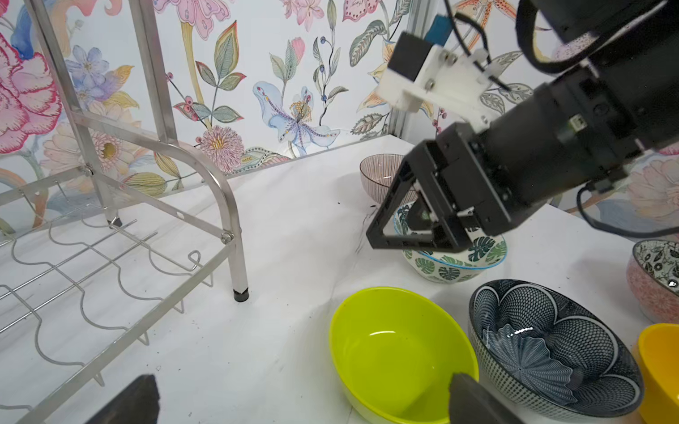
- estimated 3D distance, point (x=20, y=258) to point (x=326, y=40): 58.9 centimetres
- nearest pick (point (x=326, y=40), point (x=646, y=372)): point (x=646, y=372)
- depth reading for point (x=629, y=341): 34.4 centimetres
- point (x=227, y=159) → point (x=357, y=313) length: 41.4 centimetres
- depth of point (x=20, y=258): 32.3 centimetres
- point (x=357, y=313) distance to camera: 28.0 centimetres
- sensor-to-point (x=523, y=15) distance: 18.5 centimetres
